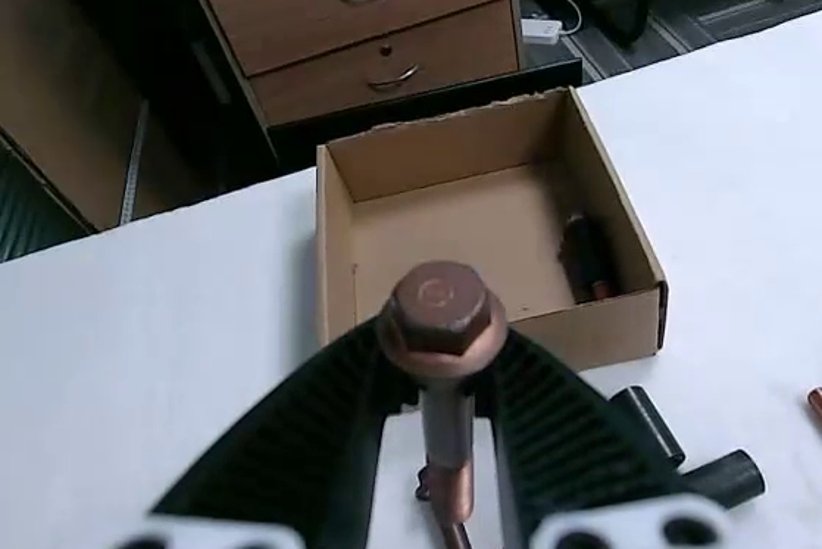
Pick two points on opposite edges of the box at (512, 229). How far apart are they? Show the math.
True span ≈ 16.3 cm
Edge pixels: (316, 229), (640, 229)
Span in pixels = 640 − 316 = 324 px
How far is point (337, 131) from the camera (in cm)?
112.4
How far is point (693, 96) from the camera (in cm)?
45.4
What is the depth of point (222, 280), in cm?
40.3
